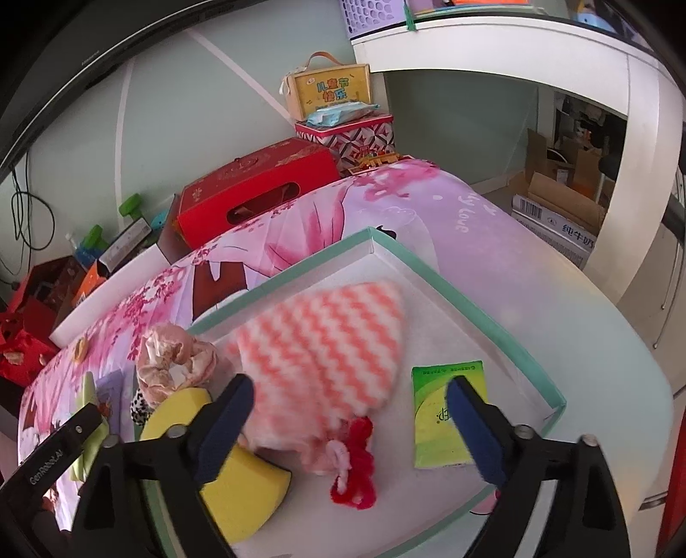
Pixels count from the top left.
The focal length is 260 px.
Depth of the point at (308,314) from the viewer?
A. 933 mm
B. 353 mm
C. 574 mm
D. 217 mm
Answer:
D
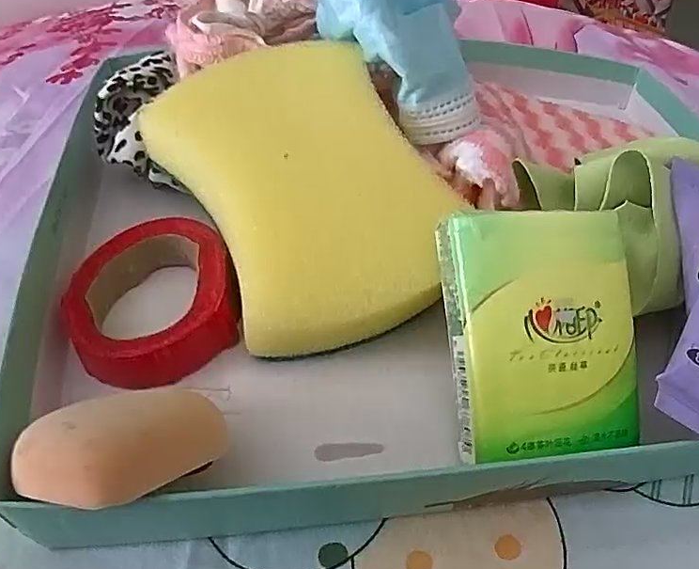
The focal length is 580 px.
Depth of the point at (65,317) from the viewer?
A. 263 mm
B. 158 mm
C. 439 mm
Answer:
B
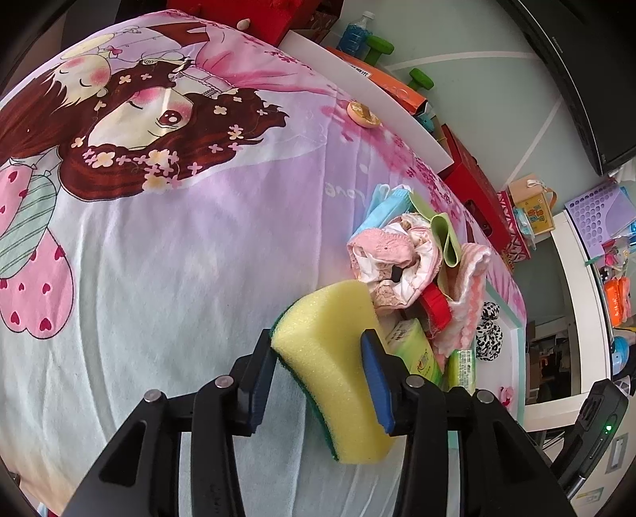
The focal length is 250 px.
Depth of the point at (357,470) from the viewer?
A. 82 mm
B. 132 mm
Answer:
B
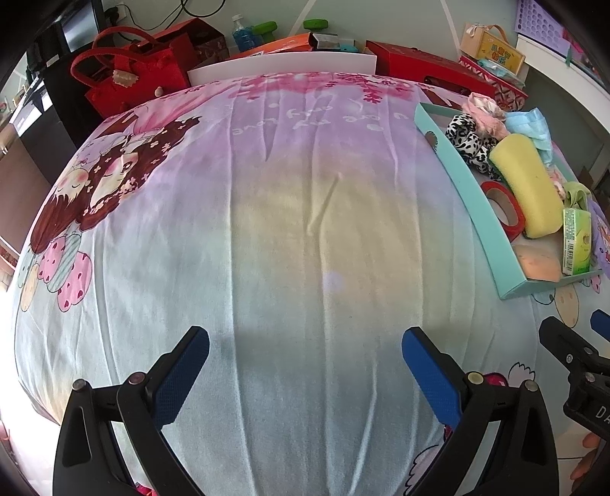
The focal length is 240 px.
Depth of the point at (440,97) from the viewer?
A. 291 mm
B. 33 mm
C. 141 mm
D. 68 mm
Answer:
A
